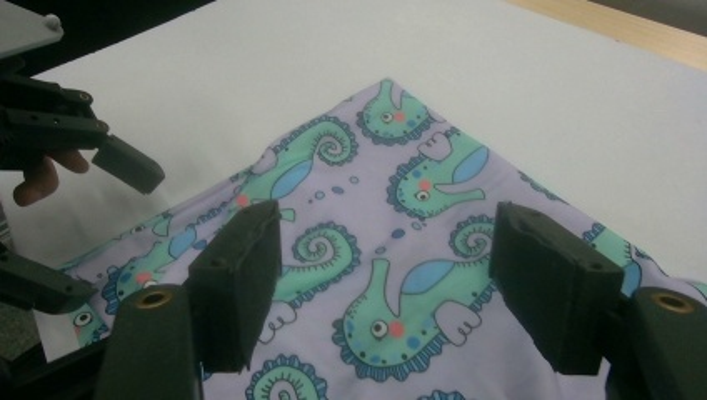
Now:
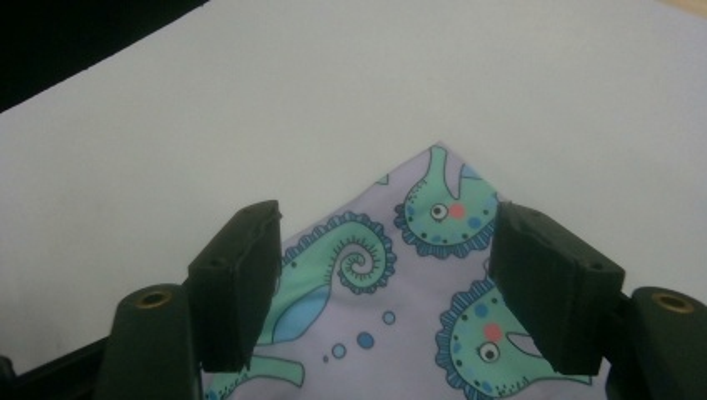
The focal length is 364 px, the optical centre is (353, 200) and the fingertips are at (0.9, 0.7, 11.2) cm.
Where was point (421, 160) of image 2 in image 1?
[374, 88]
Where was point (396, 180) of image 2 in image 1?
[357, 98]
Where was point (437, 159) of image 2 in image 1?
[386, 87]
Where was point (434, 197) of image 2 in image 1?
[383, 108]
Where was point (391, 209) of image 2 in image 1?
[354, 114]
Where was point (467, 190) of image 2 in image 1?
[406, 104]
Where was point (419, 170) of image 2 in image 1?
[373, 93]
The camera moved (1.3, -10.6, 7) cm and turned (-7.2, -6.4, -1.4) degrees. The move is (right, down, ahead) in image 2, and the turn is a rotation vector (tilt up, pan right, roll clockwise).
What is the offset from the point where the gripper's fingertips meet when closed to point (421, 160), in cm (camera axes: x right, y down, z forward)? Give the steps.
Same point in image 1: (374, 88)
Lens distortion: small
Corrected for the turn = (374, 88) rotated by (7.2, 6.4, 1.4) degrees = (421, 35)
Parallax in y = 35 - 160 = -125 px
Pixels from centre = 35 - 200 = -165 px
Depth = (focal length × move down - pixels from centre × move ahead) / parallax = (364 × (-10.6) - (-165) × 7) / (-125) = (-3858.4 - (-1155)) / (-125) = -2703.4 / (-125) = 21.6 cm
Right of the camera = (x - centre x) × depth / focal length = (421 - 353) × 21.6 / 364 = 4.0 cm
Down from the camera = (y - centre y) × depth / focal length = (160 - 200) × 21.6 / 364 = -2.4 cm
From the fingertips = (right, down, depth) - fingertips = (4.0, -2.4, 21.6) - (0.9, 0.7, 11.2) = (3.1, -3.1, 10.4) cm
Between the fingers? no
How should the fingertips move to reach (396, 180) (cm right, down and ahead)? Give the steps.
Same point in image 1: (357, 98)
Lens distortion: small
Corrected for the turn = (357, 98) rotated by (7.2, 6.4, 1.4) degrees = (402, 46)
Parallax in y = 46 - 180 = -134 px
Pixels from centre = 46 - 200 = -154 px
Depth = (focal length × move down - pixels from centre × move ahead) / parallax = (364 × (-10.6) - (-154) × 7) / (-134) = (-3858.4 - (-1078)) / (-134) = -2780.4 / (-134) = 20.7 cm
Right of the camera = (x - centre x) × depth / focal length = (396 - 353) × 20.7 / 364 = 2.4 cm
Down from the camera = (y - centre y) × depth / focal length = (180 - 200) × 20.7 / 364 = -1.1 cm
From the fingertips = (right, down, depth) - fingertips = (2.4, -1.1, 20.7) - (0.9, 0.7, 11.2) = (1.5, -1.8, 9.5) cm
Between the fingers? no
